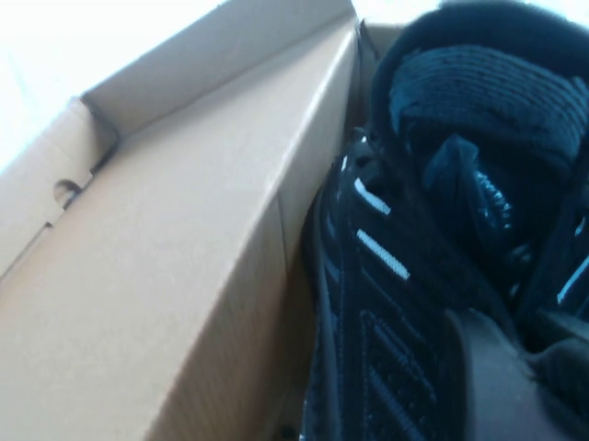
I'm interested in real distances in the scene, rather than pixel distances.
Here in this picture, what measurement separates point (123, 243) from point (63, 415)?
90mm

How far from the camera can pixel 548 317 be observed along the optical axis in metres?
0.104

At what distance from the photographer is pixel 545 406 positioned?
9.7 cm

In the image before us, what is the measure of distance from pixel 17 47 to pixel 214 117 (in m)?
0.134

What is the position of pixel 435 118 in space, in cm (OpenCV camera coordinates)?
(4.0, -3.2, 15.5)

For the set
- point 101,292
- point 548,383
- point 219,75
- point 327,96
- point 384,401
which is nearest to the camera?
point 548,383

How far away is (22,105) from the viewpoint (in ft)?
1.108

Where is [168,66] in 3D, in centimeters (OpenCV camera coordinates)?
(-7.5, -10.2, 34.4)

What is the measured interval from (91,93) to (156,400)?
28.0cm

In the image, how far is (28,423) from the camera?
173 mm

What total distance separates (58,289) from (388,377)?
166 millimetres

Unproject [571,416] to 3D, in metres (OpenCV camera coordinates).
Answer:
(0.044, 0.029, 0.088)

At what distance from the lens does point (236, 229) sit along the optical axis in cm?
19.0

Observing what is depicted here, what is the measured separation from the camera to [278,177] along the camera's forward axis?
0.665 feet

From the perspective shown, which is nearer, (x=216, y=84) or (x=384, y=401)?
(x=384, y=401)

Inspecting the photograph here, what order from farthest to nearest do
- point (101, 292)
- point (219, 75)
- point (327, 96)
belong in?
point (219, 75)
point (327, 96)
point (101, 292)

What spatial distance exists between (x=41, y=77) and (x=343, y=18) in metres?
0.193

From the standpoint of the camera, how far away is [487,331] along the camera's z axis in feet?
0.323

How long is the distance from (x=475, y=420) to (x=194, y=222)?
156mm

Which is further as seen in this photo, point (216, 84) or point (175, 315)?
point (216, 84)

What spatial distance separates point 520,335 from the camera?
108mm

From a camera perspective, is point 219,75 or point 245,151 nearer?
point 245,151

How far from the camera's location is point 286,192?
0.208 metres
